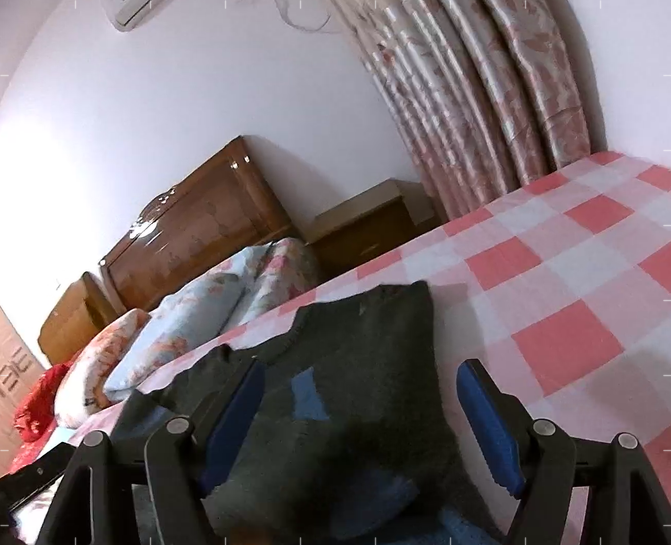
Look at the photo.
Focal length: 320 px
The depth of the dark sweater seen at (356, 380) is 20.3 cm.
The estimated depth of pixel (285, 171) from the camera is 158.9 cm.
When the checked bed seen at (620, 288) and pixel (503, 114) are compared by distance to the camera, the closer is the checked bed seen at (620, 288).
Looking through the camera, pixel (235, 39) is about 126.3 cm away.
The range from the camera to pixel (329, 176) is 158.3 cm.
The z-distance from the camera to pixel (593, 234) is 19.3 cm.
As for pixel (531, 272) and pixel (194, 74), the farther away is pixel (194, 74).
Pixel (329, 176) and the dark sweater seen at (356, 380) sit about 149.2 cm from each other.
